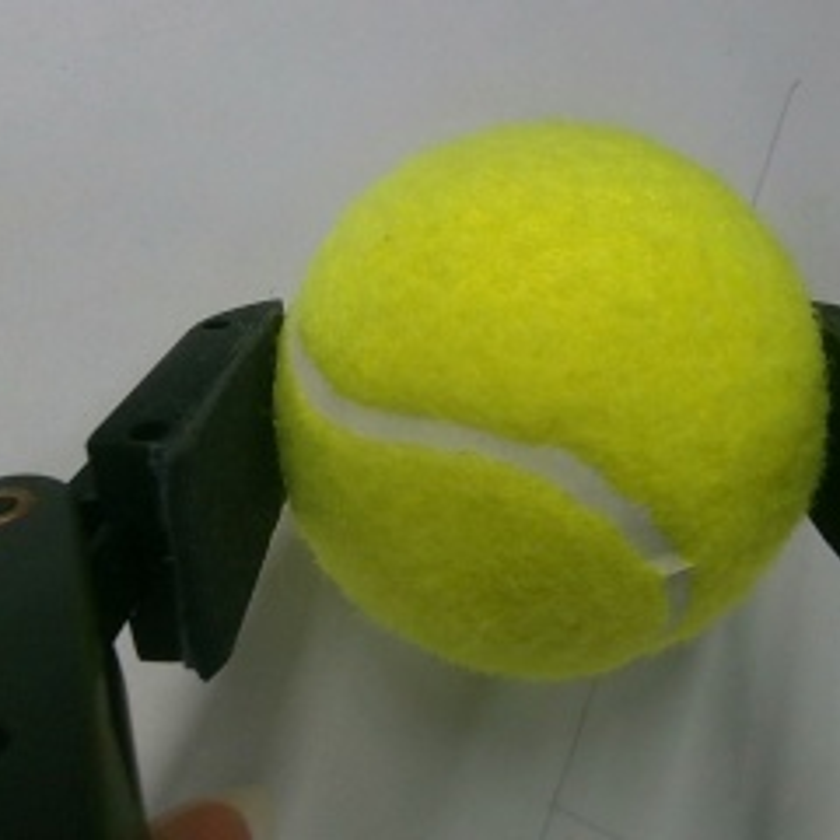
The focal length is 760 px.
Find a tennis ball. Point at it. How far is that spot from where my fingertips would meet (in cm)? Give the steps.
Where the fingertips would meet: at (522, 387), depth ~ 10.8 cm
Tennis ball: at (547, 393), depth ~ 6.9 cm
Ahead = object depth - fingertip depth = 6.9 - 10.8 = -3.9 cm
Right of the fingertips ~ 0.1 cm
Down from the fingertips ~ 0.2 cm
Straight-line distance = sqrt(ahead**2 + right**2 + down**2) = sqrt((-3.9)**2 + 0.1**2 + 0.2**2) = 3.9 cm
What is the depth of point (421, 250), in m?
0.075
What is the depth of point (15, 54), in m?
0.148
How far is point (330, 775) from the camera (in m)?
0.106
